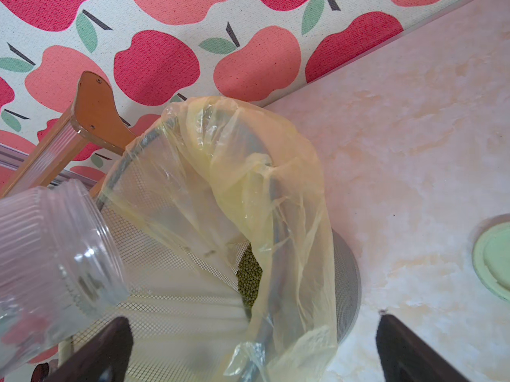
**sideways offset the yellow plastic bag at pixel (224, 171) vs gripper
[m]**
left 0.020 m

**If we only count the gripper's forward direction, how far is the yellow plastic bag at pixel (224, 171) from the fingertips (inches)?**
about 4.1 in

